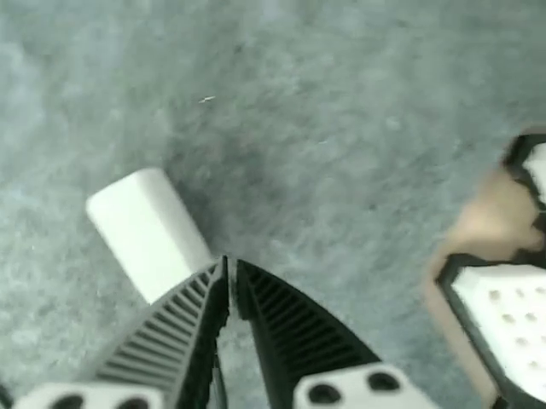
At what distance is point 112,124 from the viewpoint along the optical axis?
0.152 m

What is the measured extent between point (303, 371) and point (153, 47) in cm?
12.9

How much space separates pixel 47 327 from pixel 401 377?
14.4 centimetres

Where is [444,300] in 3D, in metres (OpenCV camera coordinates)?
(0.073, 0.040, 0.162)

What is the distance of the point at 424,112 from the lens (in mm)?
155

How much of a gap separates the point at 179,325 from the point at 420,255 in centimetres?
10.7

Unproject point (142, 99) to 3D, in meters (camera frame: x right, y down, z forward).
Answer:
(-0.051, -0.041, 0.151)

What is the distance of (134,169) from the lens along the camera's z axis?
15.4cm

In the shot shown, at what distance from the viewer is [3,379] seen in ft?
0.524

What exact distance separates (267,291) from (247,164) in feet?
0.206

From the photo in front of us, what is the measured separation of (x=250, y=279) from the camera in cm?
11.3

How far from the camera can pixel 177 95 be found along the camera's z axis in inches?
5.97

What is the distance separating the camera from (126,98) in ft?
0.496

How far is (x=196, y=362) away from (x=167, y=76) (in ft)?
0.360

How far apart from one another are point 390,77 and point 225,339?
0.125 metres

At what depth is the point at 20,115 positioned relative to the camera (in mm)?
151

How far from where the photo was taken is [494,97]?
155 mm

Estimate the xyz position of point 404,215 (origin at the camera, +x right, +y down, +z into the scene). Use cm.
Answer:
(5.5, 0.4, 15.8)
